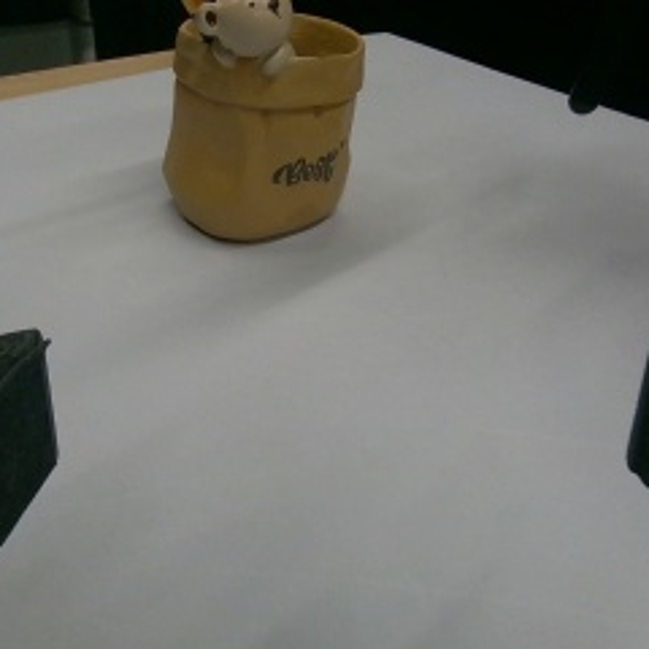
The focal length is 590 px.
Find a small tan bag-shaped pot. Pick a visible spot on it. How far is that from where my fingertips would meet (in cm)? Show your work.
Where the fingertips would meet: at (332, 364), depth ≈ 11.4 cm
Small tan bag-shaped pot: at (258, 128), depth ≈ 22.6 cm
Forward = object depth - fingertip depth = 22.6 - 11.4 = 11.2 cm
Right of the fingertips ≈ -1.9 cm
Down from the fingertips ≈ -8.3 cm
Distance = sqrt(forward^2 + right^2 + down^2) = sqrt(11.2^2 + (-1.9)^2 + (-8.3)^2) = 14.1 cm
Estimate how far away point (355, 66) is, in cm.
23.6
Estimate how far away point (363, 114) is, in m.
0.396
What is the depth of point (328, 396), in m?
0.195
